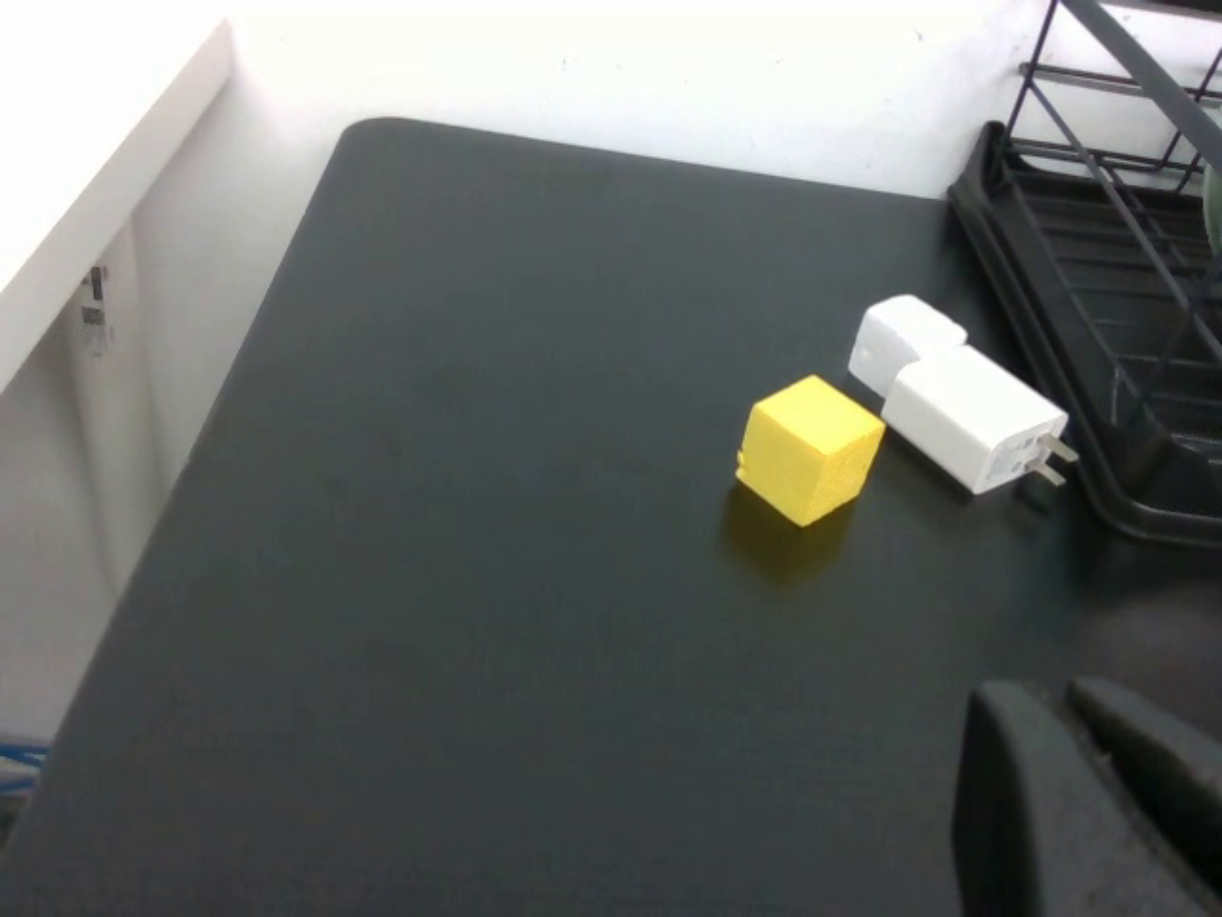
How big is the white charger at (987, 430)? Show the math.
Real size ≈ 8.0 cm
Opposite edges: (900, 368), (1062, 483)
Size in pixels = √((1062 − 900)² + (483 − 368)²) = 199 px
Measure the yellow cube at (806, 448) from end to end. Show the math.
Real size ≈ 5.0 cm
Opposite edges: (769, 503), (843, 396)
Size in pixels = √((843 − 769)² + (503 − 396)²) = 130 px
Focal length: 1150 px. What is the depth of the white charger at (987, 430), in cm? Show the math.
Depth = focal length × real size ÷ size in pixels = 1150 × 8.0 ÷ 199 = 46.2 cm
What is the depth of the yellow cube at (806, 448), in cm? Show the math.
Depth = focal length × real size ÷ size in pixels = 1150 × 5.0 ÷ 130 = 44.2 cm
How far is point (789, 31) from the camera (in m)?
0.65
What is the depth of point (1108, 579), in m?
0.44
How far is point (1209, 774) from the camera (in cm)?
9.0
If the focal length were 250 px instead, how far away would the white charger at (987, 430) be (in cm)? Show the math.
Depth = focal length × real size ÷ size in pixels = 250 × 8.0 ÷ 199 = 10.1 cm
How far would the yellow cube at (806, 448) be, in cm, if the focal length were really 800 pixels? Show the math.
Depth = focal length × real size ÷ size in pixels = 800 × 5.0 ÷ 130 = 30.8 cm
